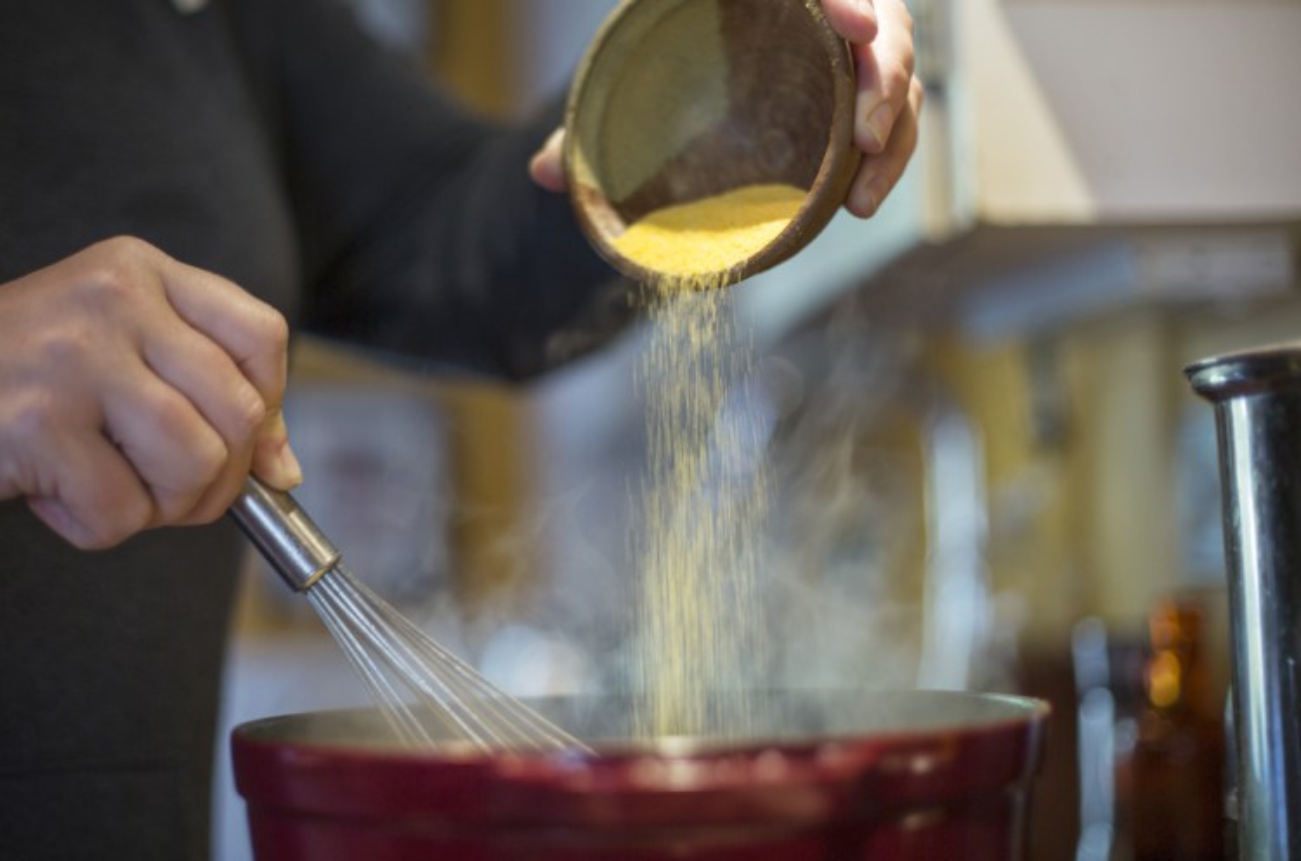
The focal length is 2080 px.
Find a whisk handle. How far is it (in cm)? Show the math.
Pixel: (283, 535)
Endpoints: (243, 492), (321, 575)
Size in pixels = √((321 - 243)² + (575 - 492)²) = 114 px
Actual size ≈ 3.6 cm
Distance from the camera = focal length · actual size / size in pixels = 2080 · 3.6 / 114 = 65.7 cm
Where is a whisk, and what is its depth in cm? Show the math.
Pixel: (389, 643)
Endpoints: (236, 500), (545, 750)
Size in pixels = √((545 - 236)² + (750 - 500)²) = 397 px
Actual size ≈ 13.3 cm
Distance from the camera = focal length · actual size / size in pixels = 2080 · 13.3 / 397 = 69.7 cm
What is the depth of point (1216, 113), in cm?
97.0
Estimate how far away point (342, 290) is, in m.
1.068
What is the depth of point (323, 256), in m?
1.057
